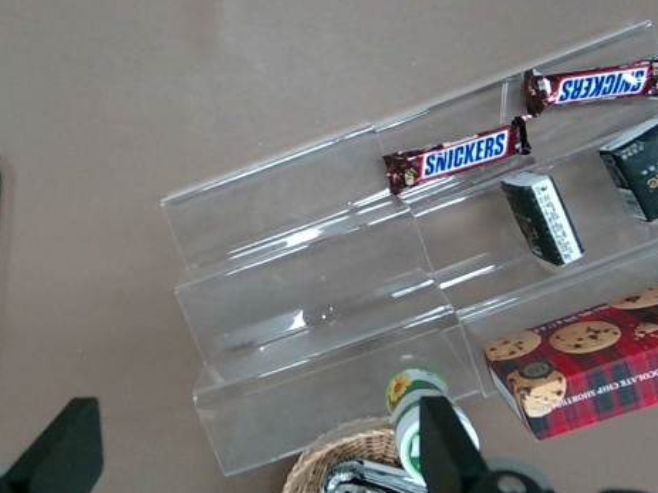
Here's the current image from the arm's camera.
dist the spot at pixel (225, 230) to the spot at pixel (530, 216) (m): 0.294
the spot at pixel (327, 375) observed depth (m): 0.531
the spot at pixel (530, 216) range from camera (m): 0.488
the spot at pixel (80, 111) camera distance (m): 0.553
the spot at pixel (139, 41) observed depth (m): 0.542
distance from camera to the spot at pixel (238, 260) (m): 0.579
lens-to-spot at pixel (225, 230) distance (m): 0.581
